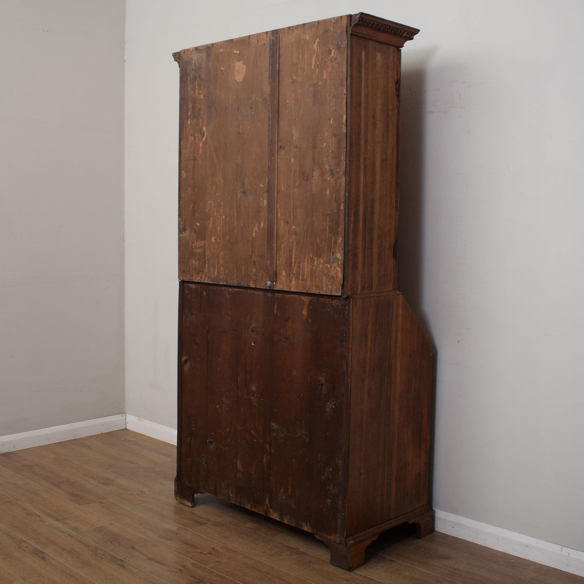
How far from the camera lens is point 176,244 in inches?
150

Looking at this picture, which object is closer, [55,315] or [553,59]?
[553,59]

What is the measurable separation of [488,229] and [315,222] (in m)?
0.69

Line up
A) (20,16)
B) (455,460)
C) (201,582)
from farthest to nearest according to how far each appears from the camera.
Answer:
1. (20,16)
2. (455,460)
3. (201,582)

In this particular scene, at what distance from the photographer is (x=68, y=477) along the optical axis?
129 inches

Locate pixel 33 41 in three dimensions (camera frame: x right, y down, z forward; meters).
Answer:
(-1.39, -1.35, 3.67)

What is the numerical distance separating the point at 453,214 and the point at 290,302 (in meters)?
0.75

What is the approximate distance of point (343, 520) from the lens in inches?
94.3

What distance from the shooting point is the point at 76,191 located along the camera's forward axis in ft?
12.8

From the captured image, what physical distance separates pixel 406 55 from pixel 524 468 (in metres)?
1.69

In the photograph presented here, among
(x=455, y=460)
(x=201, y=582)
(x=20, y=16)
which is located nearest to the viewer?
(x=201, y=582)

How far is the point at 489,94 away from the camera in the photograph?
2557 millimetres

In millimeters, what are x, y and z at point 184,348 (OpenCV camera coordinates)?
(-462, 241, 2936)

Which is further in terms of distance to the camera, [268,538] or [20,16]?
[20,16]

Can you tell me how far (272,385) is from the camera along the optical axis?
2588mm

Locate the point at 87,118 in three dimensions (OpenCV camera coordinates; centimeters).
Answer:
(-118, -100, 394)

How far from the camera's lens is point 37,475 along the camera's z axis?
3291mm

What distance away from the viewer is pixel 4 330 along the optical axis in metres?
3.64

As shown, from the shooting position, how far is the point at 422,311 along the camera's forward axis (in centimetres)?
281

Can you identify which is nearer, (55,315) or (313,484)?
(313,484)

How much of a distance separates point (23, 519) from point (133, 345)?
149cm

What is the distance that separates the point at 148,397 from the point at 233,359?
1.50 metres

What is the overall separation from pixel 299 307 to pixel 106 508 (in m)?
1.26
